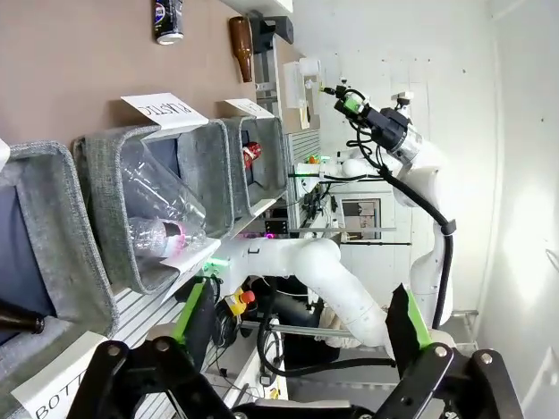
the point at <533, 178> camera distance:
6.8 feet
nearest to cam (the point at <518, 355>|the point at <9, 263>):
the point at <9, 263>
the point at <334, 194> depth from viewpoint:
9.4 feet
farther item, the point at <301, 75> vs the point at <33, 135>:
the point at <301, 75>
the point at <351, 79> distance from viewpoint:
10.2 feet
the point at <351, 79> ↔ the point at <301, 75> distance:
4.3 feet
